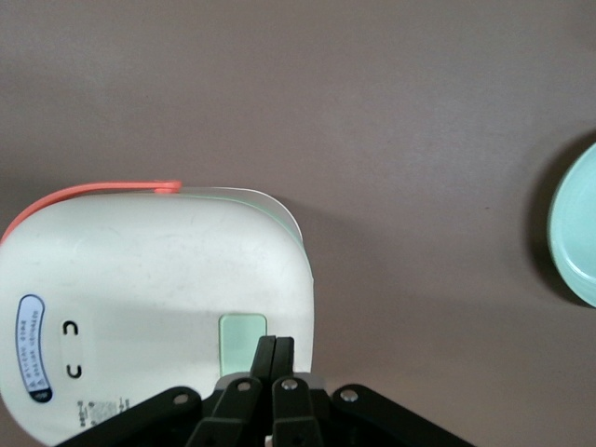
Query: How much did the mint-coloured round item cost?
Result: Can't tell from the photo.
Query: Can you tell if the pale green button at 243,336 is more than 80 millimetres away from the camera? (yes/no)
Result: Yes.
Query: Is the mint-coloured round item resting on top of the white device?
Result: No, it's apart from it.
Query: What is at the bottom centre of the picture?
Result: It is a black mechanical gripper with visible screws.
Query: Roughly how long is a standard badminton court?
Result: A standard badminton court is about 13.4 metres long.
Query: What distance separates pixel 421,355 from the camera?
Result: Approx. 391 millimetres.
